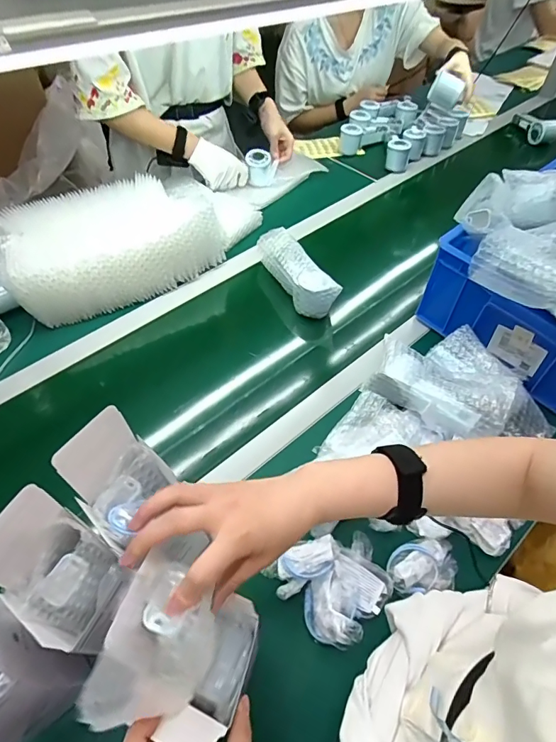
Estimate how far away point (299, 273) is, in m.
0.77
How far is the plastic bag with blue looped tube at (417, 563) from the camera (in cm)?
52.1
